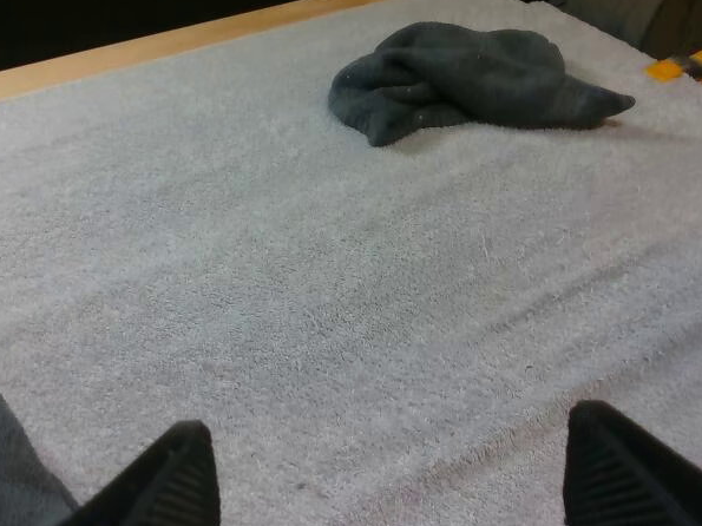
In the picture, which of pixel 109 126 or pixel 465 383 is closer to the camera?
pixel 465 383

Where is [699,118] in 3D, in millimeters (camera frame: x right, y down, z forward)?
(291, -121, 605)

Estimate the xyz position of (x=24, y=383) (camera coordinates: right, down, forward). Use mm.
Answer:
(-164, 61, 365)

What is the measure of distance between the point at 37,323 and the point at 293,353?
0.14m

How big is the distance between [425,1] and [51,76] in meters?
0.37

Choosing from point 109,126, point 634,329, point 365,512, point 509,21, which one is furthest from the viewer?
point 509,21

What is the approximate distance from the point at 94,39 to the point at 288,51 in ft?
0.71

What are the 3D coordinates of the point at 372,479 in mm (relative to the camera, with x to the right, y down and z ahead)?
(10, 102, 336)

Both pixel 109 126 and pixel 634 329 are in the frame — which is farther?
pixel 109 126

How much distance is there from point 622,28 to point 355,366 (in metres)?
0.82

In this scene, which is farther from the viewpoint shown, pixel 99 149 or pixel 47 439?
pixel 99 149

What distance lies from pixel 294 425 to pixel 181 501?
27.0 centimetres

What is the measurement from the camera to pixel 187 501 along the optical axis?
9.3 cm

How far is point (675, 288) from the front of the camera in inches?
17.43

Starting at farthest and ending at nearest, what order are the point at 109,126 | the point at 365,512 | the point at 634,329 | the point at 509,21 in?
the point at 509,21, the point at 109,126, the point at 634,329, the point at 365,512

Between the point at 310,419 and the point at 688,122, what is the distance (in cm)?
43.0

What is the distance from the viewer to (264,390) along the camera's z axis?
37.0 cm

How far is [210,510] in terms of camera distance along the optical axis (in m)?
0.10

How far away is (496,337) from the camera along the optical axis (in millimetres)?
406

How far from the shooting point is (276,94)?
0.59 metres

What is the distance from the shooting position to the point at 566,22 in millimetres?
741

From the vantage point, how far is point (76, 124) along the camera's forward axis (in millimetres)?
541

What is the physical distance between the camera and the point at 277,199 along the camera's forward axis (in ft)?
1.60
